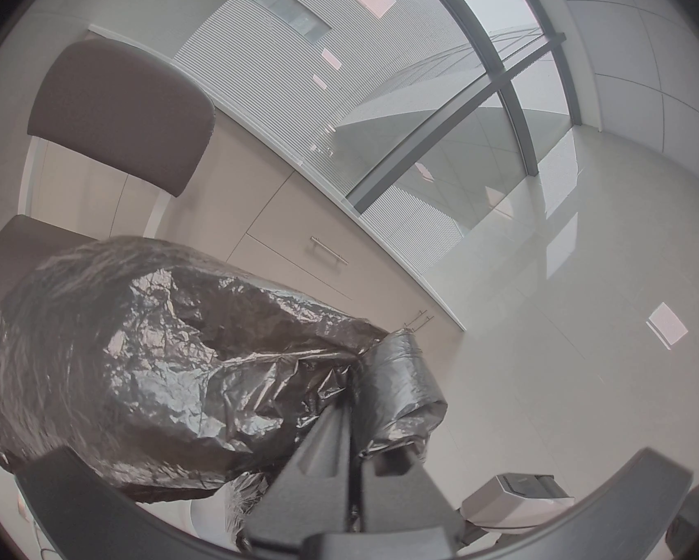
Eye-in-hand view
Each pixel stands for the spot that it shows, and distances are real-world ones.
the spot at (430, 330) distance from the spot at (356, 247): 0.685 meters
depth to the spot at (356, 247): 0.676 meters
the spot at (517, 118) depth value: 0.982 meters
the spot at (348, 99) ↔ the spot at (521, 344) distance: 1.525 meters
